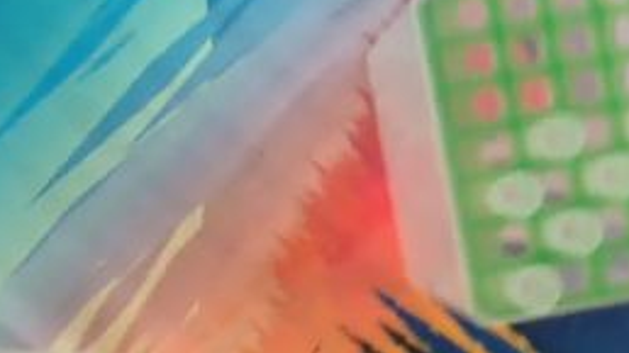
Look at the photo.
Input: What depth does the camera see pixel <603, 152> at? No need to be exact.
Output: 40cm
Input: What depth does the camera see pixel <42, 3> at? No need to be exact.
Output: 52cm
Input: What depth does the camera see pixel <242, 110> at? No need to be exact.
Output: 53cm
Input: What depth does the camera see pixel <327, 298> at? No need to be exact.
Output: 53cm
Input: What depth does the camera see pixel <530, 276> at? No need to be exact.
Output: 40cm
